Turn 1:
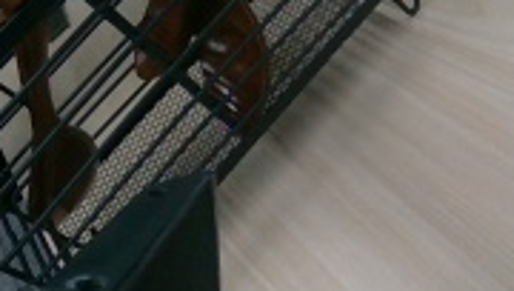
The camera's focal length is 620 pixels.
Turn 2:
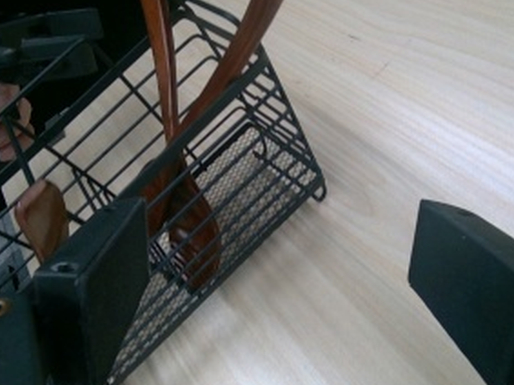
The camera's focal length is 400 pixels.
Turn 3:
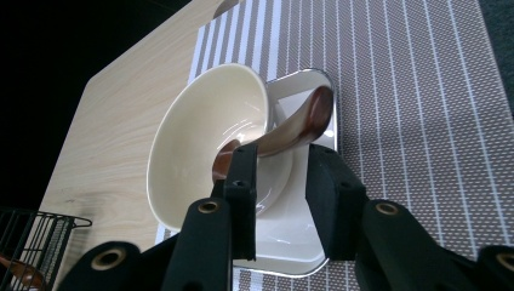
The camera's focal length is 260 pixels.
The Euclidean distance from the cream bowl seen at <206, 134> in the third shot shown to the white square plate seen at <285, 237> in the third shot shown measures 11.1 cm.
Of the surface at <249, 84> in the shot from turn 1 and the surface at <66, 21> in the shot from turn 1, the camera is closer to the surface at <249, 84> in the shot from turn 1.
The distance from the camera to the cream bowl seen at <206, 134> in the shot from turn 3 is 23.8 cm.
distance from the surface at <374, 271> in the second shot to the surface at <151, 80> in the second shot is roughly 30.0 cm
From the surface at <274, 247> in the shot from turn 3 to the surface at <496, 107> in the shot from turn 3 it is 16.0 cm.
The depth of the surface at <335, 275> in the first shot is 24.6 cm.
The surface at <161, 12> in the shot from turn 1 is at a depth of 25.5 cm.
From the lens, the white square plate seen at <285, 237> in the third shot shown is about 19.1 cm away.
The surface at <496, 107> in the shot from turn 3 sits 14.3 cm from the camera.
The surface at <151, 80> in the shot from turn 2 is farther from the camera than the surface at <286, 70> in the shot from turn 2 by 6.7 cm.
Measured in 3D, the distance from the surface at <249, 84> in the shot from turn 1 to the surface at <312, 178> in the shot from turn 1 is 5.1 cm.
